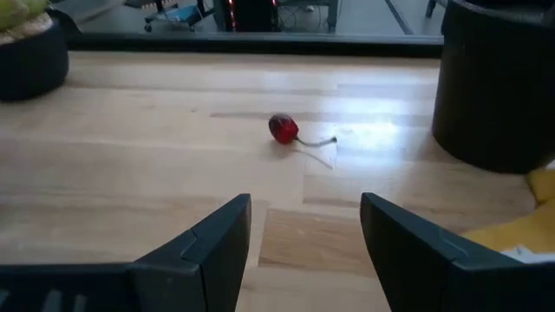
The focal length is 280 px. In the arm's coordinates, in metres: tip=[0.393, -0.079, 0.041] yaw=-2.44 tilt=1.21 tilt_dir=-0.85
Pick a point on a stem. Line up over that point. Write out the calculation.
Stem: pixel (316, 144)
Where the gripper would land: (308, 272)
Error right in the picture ≈ 0.012 m
Error up in the picture ≈ 0.105 m
Picture right, in the arm's axes = (cos(yaw), sin(yaw)) = (cos(-2.44), sin(-2.44)) = (-0.764, -0.645)
Picture up, in the arm's axes = (-sin(yaw), cos(yaw)) = (0.645, -0.764)
Move = error right × picture right + error up × picture up = 0.012 × (-0.764, -0.645) + 0.105 × (0.645, -0.764) = (0.059, -0.088) m
Target = tip + move = (0.393, -0.079) + (0.059, -0.088) = (0.452, -0.167) m
Distance to move = √(0.059² + (-0.088)²) = 0.106 m
Already lined up (within 0.02 m)? 0.106 ≥ 0.02, so no
